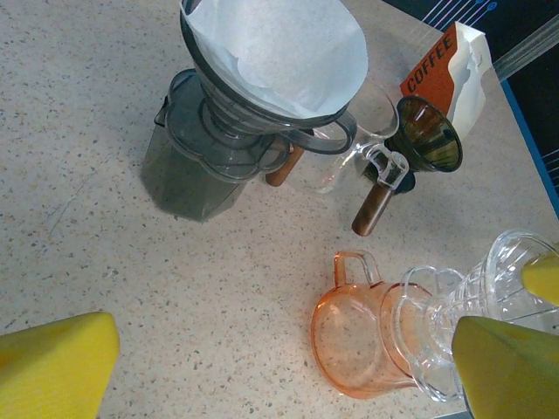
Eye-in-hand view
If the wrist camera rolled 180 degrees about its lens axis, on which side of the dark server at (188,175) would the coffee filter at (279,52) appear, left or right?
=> left
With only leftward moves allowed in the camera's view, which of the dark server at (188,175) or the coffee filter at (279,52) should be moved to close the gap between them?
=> the coffee filter
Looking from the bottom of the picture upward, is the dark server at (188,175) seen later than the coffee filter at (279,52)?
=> no
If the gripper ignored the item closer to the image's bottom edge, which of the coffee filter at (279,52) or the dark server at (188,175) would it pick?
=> the coffee filter
